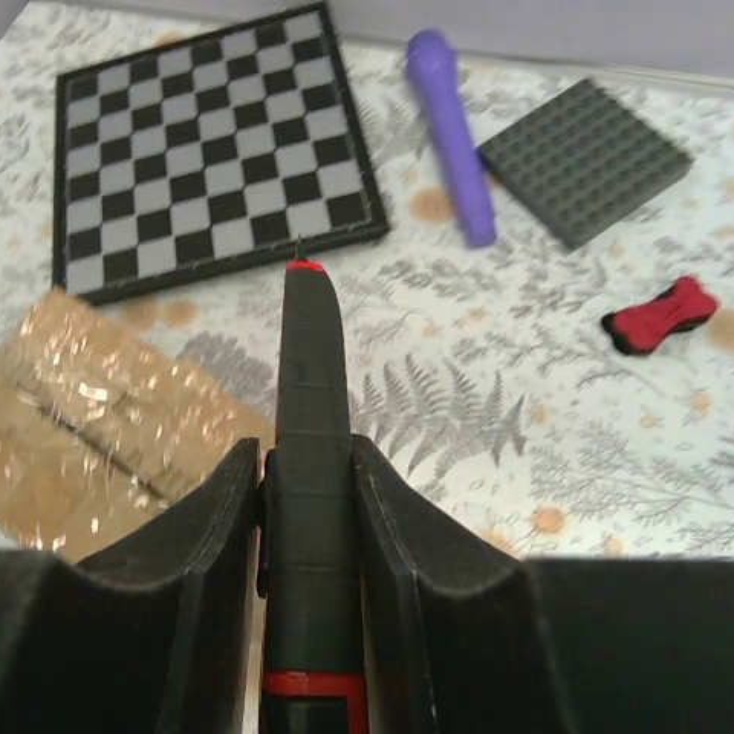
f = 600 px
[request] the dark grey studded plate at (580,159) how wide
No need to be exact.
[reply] 13 centimeters
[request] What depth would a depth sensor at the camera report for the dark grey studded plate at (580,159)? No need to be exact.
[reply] 51 centimeters
